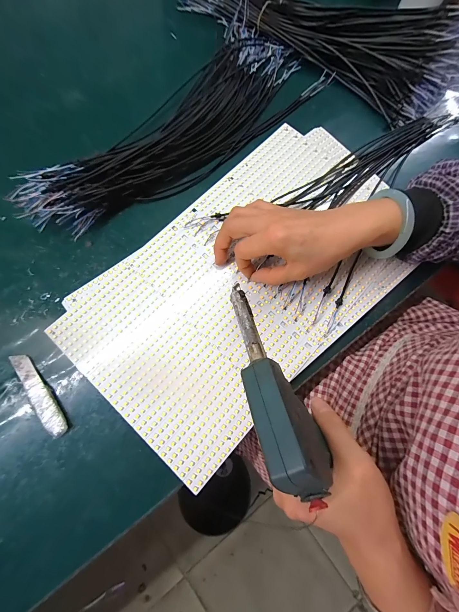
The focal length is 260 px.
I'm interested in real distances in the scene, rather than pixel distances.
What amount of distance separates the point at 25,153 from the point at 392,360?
58.2 cm

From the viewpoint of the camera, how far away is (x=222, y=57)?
408 mm

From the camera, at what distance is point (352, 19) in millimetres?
384

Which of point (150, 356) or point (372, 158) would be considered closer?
point (150, 356)

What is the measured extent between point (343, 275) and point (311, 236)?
103 mm

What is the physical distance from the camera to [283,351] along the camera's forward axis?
290 mm

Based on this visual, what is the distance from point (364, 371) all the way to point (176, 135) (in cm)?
41.0

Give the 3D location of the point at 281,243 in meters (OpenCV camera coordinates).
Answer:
(0.048, -0.058, 0.240)

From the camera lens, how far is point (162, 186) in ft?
1.184

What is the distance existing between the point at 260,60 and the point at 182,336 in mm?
458

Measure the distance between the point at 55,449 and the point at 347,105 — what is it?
0.623 meters

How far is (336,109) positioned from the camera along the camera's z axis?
41.5 cm

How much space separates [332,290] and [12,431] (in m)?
0.392

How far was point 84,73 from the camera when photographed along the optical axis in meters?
0.400

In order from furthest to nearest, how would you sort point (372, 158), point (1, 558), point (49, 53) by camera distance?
point (49, 53), point (372, 158), point (1, 558)

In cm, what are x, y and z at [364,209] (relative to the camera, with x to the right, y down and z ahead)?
(13.4, -9.6, 25.7)

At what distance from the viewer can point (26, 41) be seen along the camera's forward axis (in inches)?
16.91

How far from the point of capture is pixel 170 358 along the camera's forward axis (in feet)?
0.931

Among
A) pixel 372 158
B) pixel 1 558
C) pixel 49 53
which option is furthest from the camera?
pixel 49 53

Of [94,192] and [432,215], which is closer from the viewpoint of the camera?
[432,215]

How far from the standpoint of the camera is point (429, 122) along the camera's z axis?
39.2 cm

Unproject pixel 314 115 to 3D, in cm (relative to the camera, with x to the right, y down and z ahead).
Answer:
(13.6, -30.6, 41.3)
